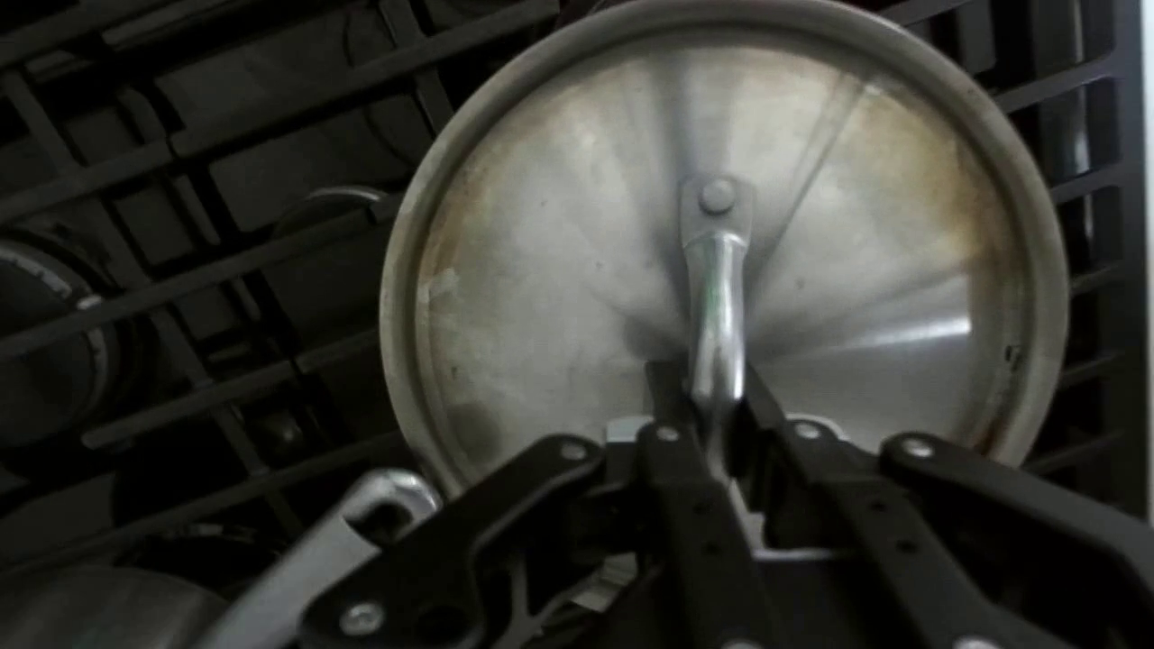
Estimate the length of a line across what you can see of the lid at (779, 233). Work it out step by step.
Physical span ≈ 17.4 cm
Opposite edges: (388, 254), (1056, 219)
Span in pixels = √((1056 − 388)² + (254 − 219)²) = 669 px
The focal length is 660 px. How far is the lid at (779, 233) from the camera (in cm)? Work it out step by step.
Distance = focal length × physical span / span in pixels = 660 × 17.4 / 669 = 17.2 cm
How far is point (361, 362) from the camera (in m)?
0.31
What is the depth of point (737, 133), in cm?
16.8
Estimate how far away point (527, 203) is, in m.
0.18
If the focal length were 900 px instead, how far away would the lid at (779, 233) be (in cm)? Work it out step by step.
Distance = focal length × physical span / span in pixels = 900 × 17.4 / 669 = 23.4 cm
